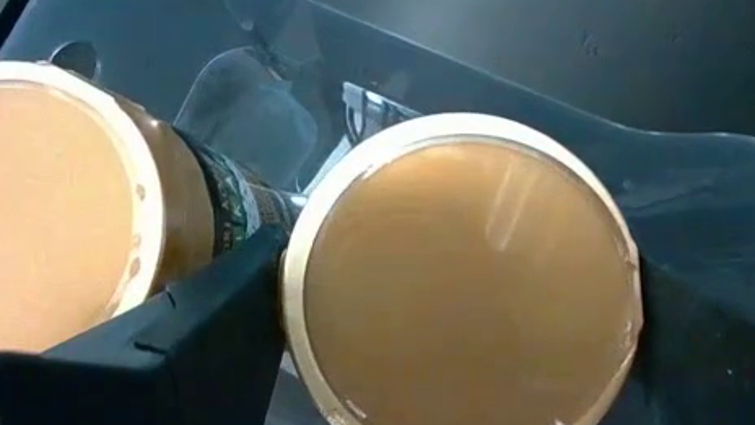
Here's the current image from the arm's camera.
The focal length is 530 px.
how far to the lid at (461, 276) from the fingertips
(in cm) Around 2.1cm to the lid at (461, 276).
